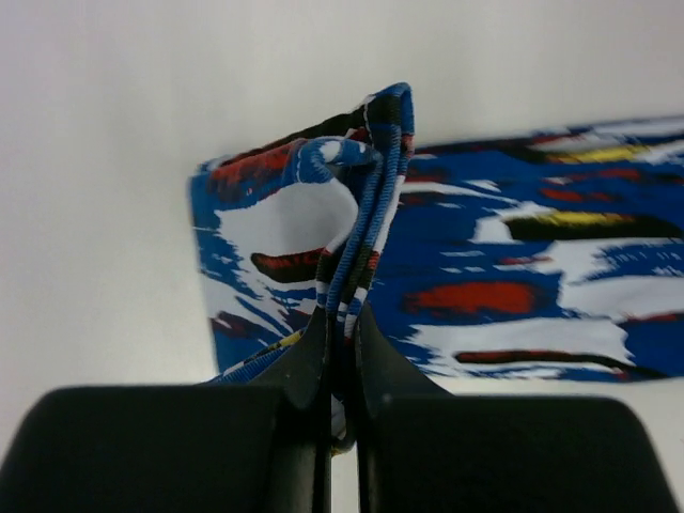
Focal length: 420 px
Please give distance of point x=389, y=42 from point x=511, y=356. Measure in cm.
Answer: 28.6 centimetres
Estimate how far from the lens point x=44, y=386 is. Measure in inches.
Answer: 14.2 inches
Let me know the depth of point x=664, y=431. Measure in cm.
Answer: 38.8 centimetres
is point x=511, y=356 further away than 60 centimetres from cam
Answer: no
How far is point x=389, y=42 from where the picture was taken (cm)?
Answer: 34.2 centimetres
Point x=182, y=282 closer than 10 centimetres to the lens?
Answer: no
